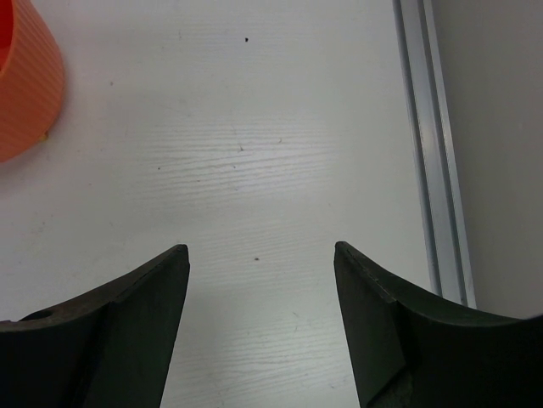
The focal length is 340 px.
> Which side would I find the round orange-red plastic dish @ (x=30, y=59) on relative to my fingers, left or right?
left
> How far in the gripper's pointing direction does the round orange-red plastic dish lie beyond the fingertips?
~0.117 meters
